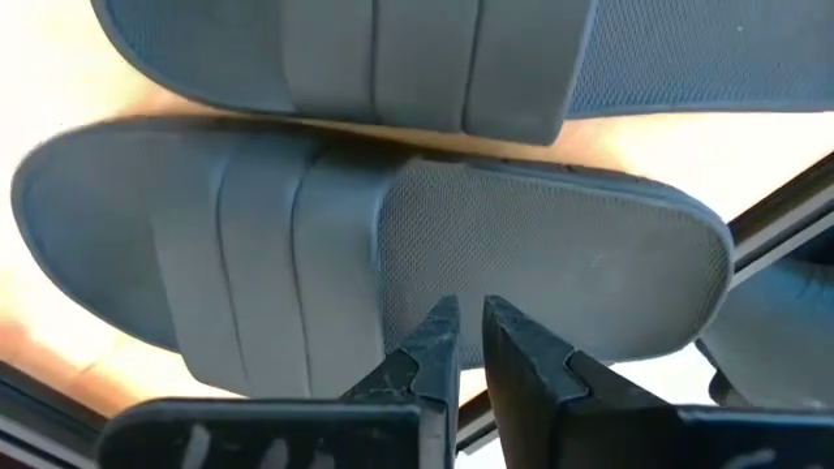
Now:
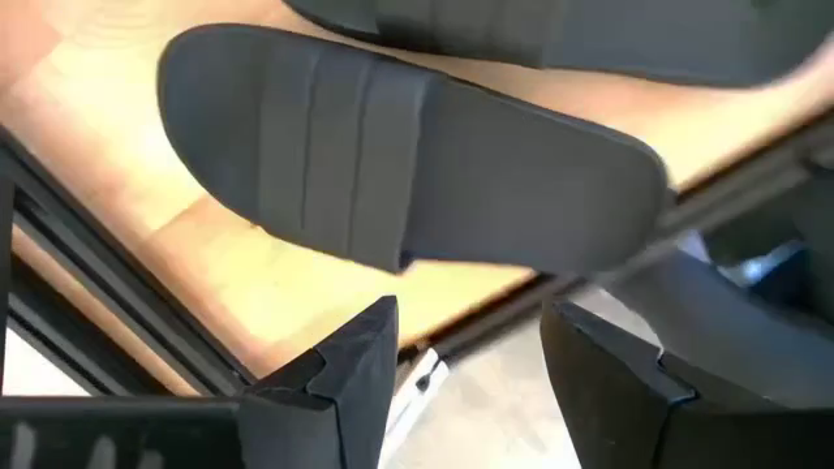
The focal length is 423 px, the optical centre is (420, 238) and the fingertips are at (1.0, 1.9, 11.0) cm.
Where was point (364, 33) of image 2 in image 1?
[277, 112]
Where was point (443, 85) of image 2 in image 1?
[409, 169]
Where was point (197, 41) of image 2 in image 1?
[56, 157]
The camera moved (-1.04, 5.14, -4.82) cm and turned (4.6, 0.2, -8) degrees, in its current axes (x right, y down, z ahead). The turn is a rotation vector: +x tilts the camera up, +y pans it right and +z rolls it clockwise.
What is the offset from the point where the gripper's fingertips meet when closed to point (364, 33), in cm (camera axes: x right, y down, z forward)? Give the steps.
In image 1: (277, 112)
Lens distortion: small
With the camera's turn undone = (277, 112) rotated by (-4.6, -0.2, 8) degrees = (295, 130)
Parallax in y = 130 − 33 = 97 px
Pixels from centre = 130 − 238 = -108 px
Depth = (focal length × move down − pixels from centre × move ahead) ÷ parallax = (423 × 5.14 − (-108) × (-4.82)) ÷ 97 = (2174.22 − 520.56) ÷ 97 = 1653.66 ÷ 97 = 17.0 cm
Right of the camera = (x − centre x) × depth ÷ focal length = (364 − 420) × 17.0 ÷ 423 = -2.3 cm
Down from the camera = (y − centre y) × depth ÷ focal length = (33 − 238) × 17.0 ÷ 423 = -8.2 cm
Offset = (right, down, depth) − fingertips = (-2.3, -8.2, 17.0) − (1.0, 1.9, 11.0) = (-3.3, -10.1, 6.0) cm
Between the fingers? no
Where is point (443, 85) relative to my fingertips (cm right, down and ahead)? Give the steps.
In image 1: (409, 169)
Lens distortion: small
With the camera's turn undone = (409, 169) rotated by (-4.6, -0.2, 8) degrees = (415, 202)
Parallax in y = 202 − 85 = 117 px
Pixels from centre = 202 − 238 = -36 px
Depth = (focal length × move down − pixels from centre × move ahead) ÷ parallax = (423 × 5.14 − (-36) × (-4.82)) ÷ 117 = (2174.22 − 173.52) ÷ 117 = 2000.7 ÷ 117 = 17.1 cm
Right of the camera = (x − centre x) × depth ÷ focal length = (443 − 420) × 17.1 ÷ 423 = 0.9 cm
Down from the camera = (y − centre y) × depth ÷ focal length = (85 − 238) × 17.1 ÷ 423 = -6.2 cm
Offset = (right, down, depth) − fingertips = (0.9, -6.2, 17.1) − (1.0, 1.9, 11.0) = (-0.1, -8.1, 6.1) cm
Between the fingers? no
